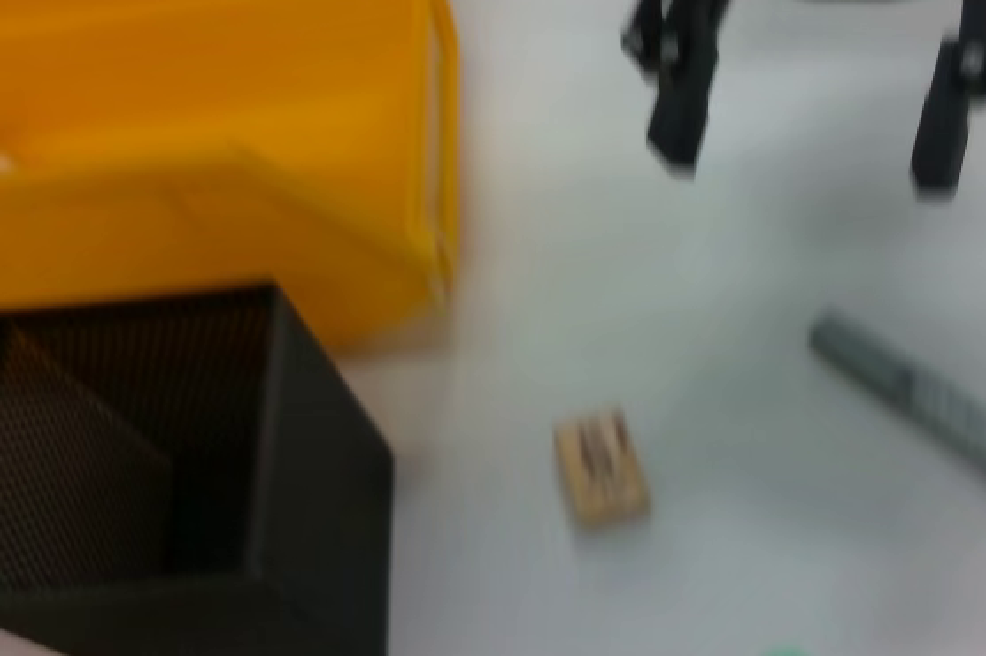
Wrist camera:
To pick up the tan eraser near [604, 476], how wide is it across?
2.1 cm
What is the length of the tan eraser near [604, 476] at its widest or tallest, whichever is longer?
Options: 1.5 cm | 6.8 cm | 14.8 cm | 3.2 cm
3.2 cm
